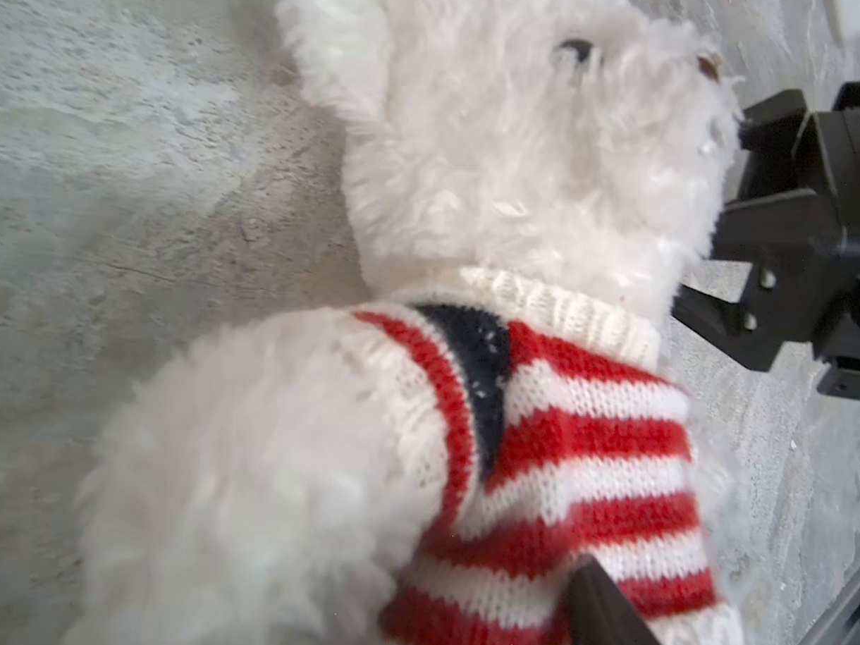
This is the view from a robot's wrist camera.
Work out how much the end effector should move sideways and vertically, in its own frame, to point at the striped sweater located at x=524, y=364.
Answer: 0.6 in to the right and 1.4 in up
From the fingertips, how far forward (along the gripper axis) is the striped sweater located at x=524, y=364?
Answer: 0.7 in
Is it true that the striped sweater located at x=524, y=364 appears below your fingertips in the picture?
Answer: no
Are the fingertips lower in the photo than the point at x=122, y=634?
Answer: no
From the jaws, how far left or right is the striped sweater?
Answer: 0.6 in to the right
